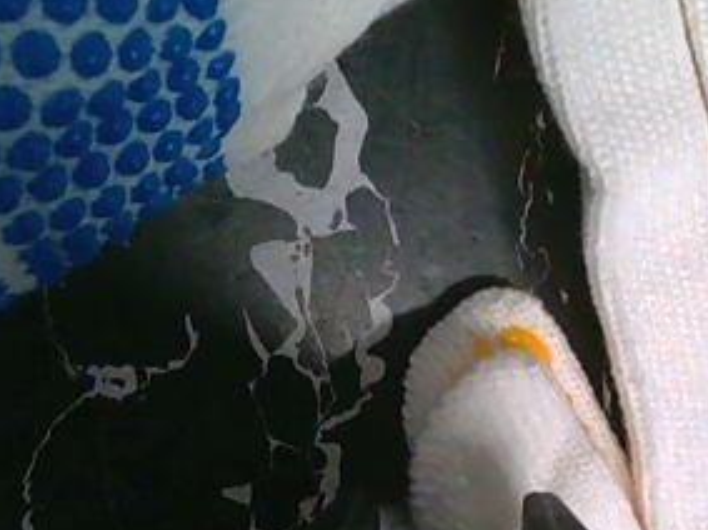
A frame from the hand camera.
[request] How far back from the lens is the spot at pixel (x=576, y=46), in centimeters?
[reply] 13.6cm
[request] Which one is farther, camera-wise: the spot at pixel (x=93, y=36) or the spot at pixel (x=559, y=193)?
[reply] the spot at pixel (x=559, y=193)
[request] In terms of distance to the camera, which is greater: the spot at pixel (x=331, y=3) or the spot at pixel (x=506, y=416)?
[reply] the spot at pixel (x=506, y=416)
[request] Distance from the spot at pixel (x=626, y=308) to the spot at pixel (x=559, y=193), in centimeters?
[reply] 2.1cm
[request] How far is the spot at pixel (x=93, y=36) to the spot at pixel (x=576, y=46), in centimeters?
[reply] 7.8cm
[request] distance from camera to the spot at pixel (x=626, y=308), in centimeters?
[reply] 15.1cm
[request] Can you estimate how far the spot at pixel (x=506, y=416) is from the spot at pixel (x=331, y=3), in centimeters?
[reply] 6.7cm
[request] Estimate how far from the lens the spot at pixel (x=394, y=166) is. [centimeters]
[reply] 14.3cm
